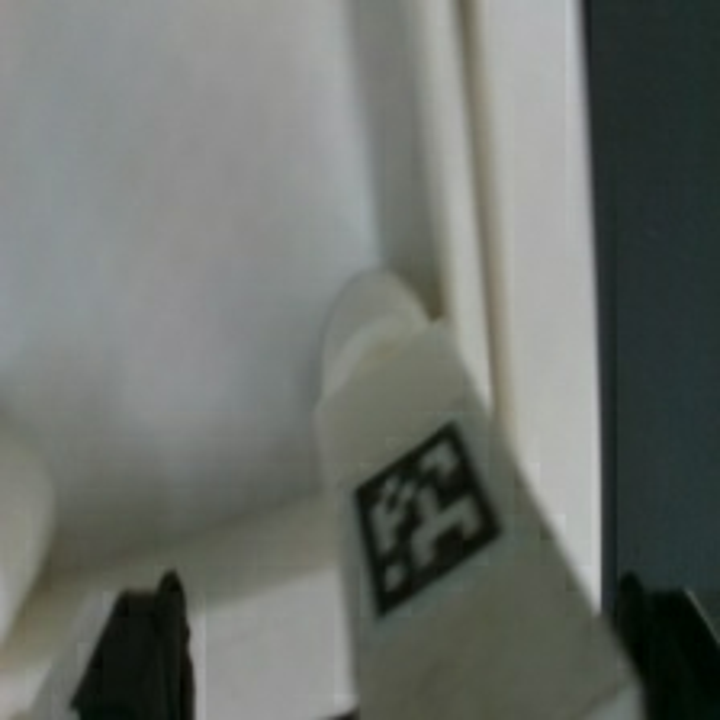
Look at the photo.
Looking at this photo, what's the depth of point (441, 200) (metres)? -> 0.114 metres.
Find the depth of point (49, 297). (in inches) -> 5.4 inches.
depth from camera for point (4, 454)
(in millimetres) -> 142 millimetres.
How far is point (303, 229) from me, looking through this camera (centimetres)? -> 13.7 centimetres.
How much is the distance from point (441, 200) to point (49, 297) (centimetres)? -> 10.4 centimetres.
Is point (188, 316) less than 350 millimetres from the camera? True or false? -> True.
